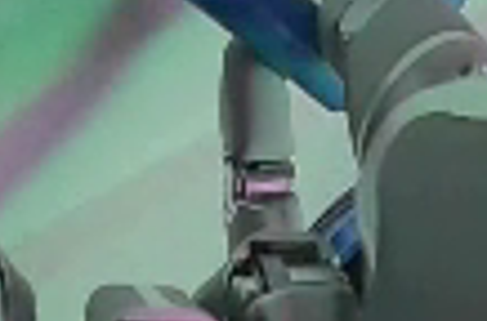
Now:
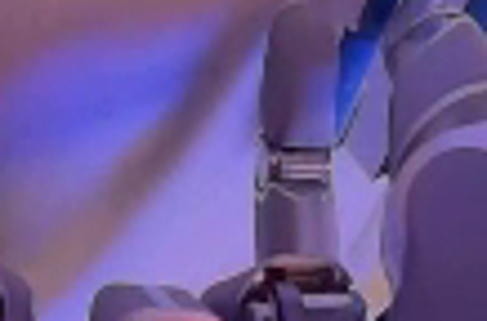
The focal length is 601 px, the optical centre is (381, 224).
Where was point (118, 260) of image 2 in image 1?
[101, 110]
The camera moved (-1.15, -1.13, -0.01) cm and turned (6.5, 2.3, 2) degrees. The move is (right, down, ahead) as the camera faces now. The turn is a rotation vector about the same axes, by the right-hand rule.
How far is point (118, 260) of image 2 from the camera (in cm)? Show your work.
Same point in image 1: (101, 110)
Lens distortion: too large to triangulate
Depth by eye ~ 13.5 cm
